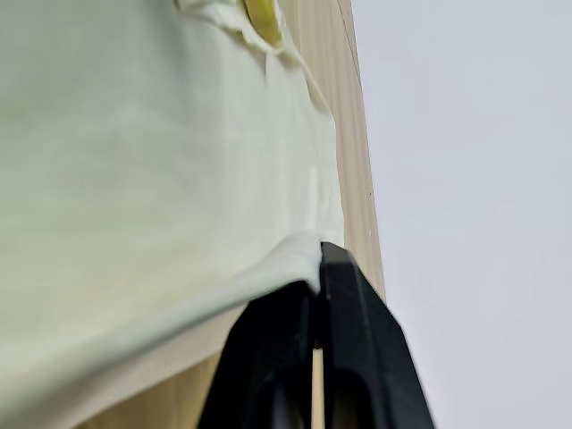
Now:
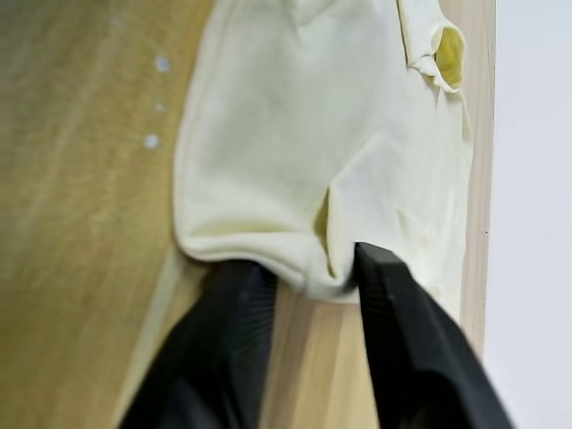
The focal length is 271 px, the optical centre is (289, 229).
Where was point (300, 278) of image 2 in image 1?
moved
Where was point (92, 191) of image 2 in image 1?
out of view
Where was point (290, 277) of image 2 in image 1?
moved
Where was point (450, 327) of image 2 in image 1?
on the gripper
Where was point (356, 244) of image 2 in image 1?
on the gripper
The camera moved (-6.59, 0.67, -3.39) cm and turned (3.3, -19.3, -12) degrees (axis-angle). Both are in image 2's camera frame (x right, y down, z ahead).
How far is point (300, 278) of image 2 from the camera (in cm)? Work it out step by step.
Same point in image 1: it moved, so can't triangulate
Estimated depth: about 8.0 cm
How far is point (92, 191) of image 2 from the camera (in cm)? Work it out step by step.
Same point in image 1: out of view, so can't triangulate
Estimated depth: about 7.2 cm
